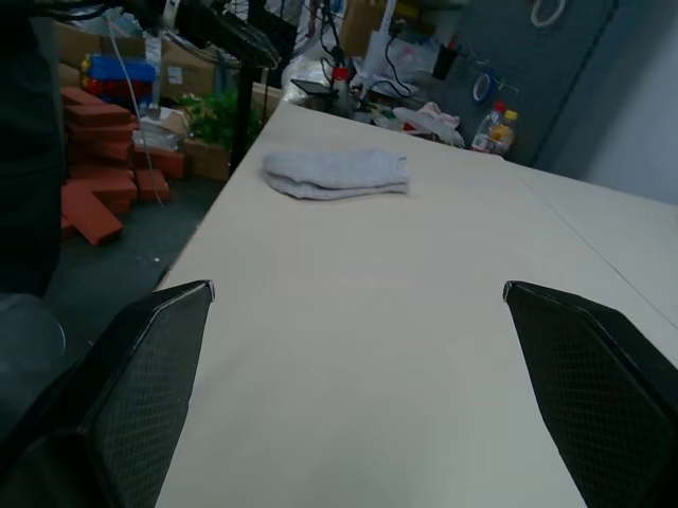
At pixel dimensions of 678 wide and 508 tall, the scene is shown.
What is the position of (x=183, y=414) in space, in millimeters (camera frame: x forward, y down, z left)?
(84, 33, 32)

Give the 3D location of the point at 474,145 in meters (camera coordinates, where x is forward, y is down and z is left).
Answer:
(1.117, -0.287, -0.365)

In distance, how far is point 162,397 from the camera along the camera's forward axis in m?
0.073

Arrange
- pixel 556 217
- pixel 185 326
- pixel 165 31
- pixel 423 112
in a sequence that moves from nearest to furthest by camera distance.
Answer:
1. pixel 185 326
2. pixel 165 31
3. pixel 556 217
4. pixel 423 112

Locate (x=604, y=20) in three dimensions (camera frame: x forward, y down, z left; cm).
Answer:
(84.8, -47.9, -54.9)

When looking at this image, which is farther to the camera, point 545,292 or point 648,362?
point 545,292

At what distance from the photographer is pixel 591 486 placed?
69 mm

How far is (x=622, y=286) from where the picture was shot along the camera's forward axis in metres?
0.366

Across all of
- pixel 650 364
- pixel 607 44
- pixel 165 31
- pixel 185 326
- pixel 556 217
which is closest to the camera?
pixel 650 364

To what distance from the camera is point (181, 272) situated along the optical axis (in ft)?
0.785

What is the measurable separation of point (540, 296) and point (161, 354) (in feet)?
0.251

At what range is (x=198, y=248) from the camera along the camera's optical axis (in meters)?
0.266

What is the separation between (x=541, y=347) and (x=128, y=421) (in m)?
0.079

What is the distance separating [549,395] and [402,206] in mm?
321

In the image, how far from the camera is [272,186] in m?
0.370

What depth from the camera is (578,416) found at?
73 millimetres

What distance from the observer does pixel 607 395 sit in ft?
0.214

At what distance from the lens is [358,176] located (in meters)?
0.412

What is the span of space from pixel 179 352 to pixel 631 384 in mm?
78

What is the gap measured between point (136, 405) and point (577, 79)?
108.9cm

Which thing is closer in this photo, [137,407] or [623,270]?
[137,407]

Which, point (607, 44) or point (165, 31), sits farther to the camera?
point (607, 44)
